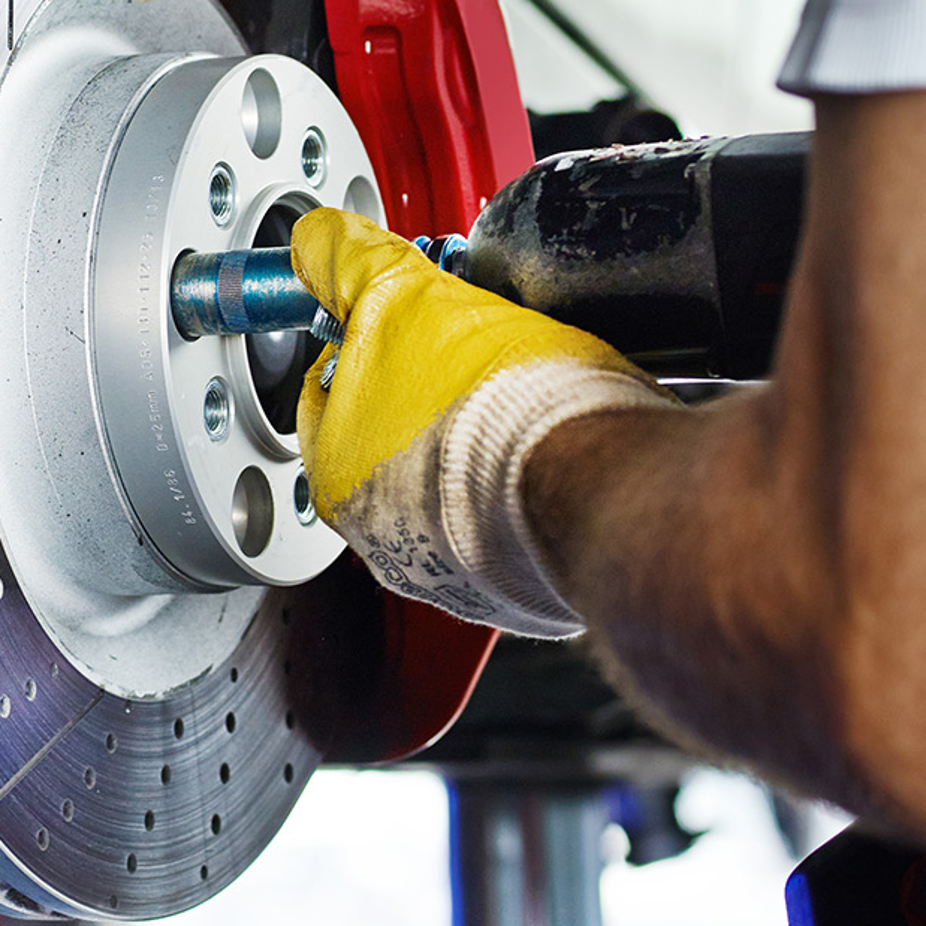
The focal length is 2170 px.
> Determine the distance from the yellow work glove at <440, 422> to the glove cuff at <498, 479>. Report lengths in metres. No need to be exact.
Approx. 0.03 m.
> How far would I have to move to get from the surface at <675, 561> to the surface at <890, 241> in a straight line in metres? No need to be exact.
Approx. 0.08 m.
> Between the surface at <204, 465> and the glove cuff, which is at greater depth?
The surface at <204, 465>.
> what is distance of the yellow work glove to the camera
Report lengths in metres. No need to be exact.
Approx. 0.57 m.
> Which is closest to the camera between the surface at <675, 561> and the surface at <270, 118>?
The surface at <675, 561>.
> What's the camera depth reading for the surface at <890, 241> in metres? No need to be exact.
Approx. 0.43 m.
